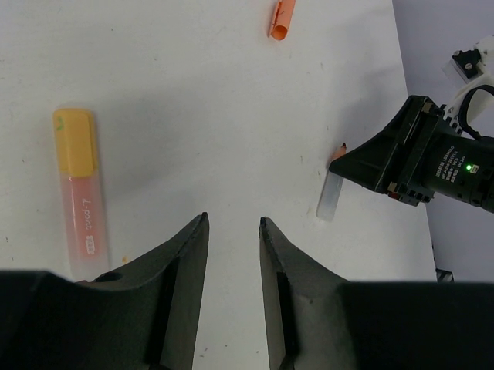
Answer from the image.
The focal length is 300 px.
1. Tell me the actual length of the yellow cap at pixel [72, 123]. Report lengths in cm.
4.4cm.
2. I'd like the distance from the camera to the yellow cap at pixel [72, 123]. Report lengths in cm.
19.2cm.
3. Depth of the orange cap at pixel [283, 11] from the viewer? Report lengths in cm.
29.8cm.
